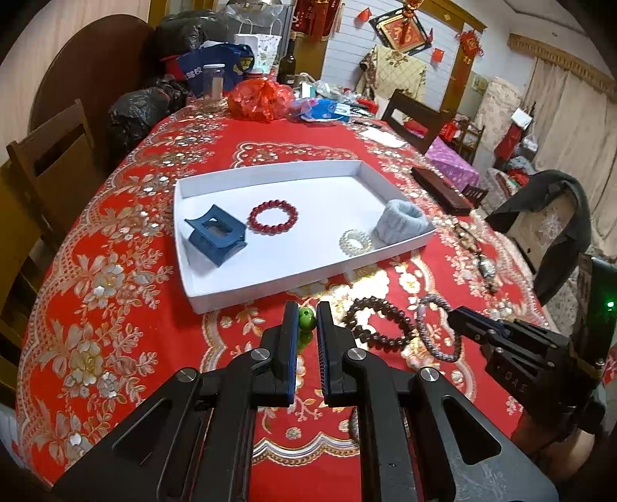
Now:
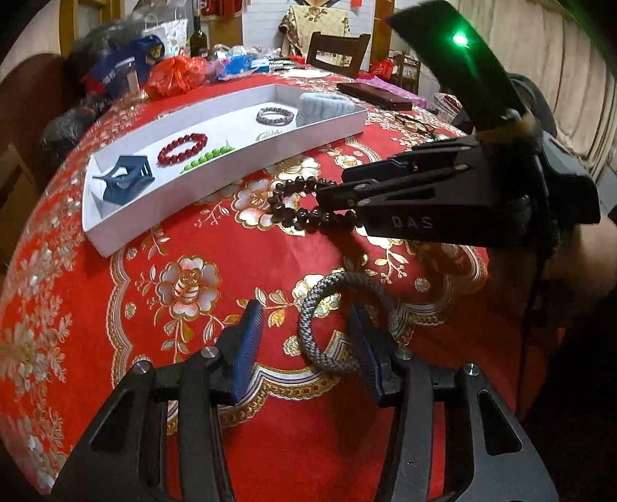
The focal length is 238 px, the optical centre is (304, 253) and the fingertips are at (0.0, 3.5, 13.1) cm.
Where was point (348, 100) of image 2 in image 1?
[423, 215]
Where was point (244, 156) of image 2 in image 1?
[336, 267]
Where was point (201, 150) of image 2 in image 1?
[291, 227]
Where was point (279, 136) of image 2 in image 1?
[367, 255]
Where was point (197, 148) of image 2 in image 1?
[289, 225]
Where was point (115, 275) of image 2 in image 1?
[209, 337]
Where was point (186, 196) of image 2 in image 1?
[280, 287]
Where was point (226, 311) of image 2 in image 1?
[307, 395]
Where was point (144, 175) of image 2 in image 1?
[239, 241]
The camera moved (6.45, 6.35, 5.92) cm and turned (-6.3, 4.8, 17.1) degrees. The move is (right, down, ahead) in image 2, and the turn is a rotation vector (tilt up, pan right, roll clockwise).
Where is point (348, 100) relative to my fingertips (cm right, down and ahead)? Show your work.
Same point in image 1: (423, 215)
Lens distortion: too large to triangulate
Estimated depth: about 24.8 cm
Right of the camera: about 5.4 cm
Down from the camera: about -18.8 cm
From the fingertips = (right, down, depth) - fingertips = (5.4, -18.8, 24.8) - (0.0, 3.5, 13.1) = (5.4, -22.3, 11.7) cm
Is that point where the fingertips would close? no
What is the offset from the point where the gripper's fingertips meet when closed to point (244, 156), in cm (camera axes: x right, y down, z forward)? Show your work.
Same point in image 1: (336, 267)
Lens distortion: too large to triangulate
Estimated depth: about 19.2 cm
Right of the camera: about -5.3 cm
Down from the camera: about -8.5 cm
From the fingertips = (right, down, depth) - fingertips = (-5.3, -8.5, 19.2) - (0.0, 3.5, 13.1) = (-5.3, -12.0, 6.1) cm
Is that point where the fingertips would close? no
